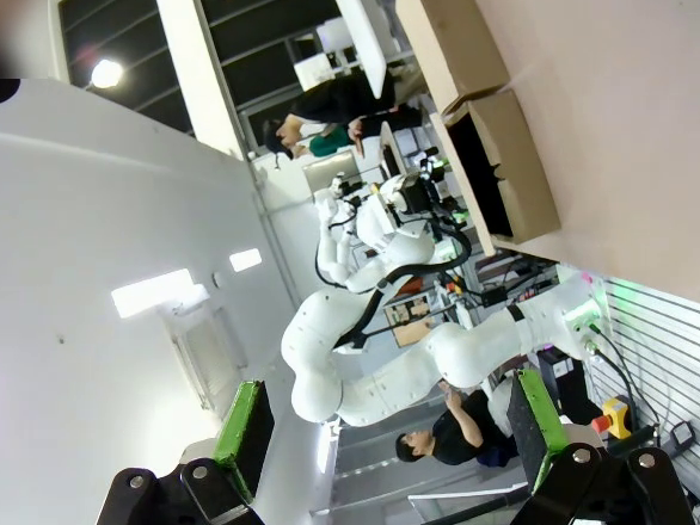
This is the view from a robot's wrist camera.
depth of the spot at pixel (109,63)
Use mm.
4497 millimeters
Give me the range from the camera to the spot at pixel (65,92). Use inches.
96.6 inches
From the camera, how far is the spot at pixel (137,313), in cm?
257.0 centimeters
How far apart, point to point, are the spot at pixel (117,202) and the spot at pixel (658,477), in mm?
3230 millimeters
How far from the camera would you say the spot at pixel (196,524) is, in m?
0.092 meters
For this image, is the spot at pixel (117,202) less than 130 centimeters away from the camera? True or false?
False
